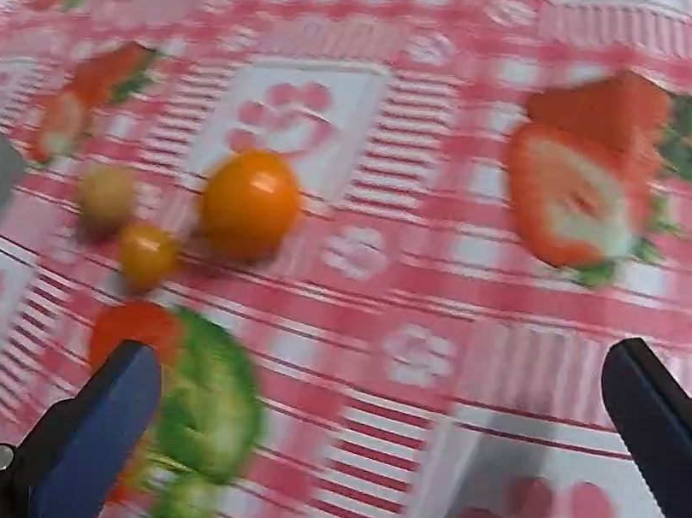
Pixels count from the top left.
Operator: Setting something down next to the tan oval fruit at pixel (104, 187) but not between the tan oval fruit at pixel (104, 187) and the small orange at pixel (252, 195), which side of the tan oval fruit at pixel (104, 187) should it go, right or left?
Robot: left
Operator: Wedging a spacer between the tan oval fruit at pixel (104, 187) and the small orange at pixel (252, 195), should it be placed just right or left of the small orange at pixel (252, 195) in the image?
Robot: left
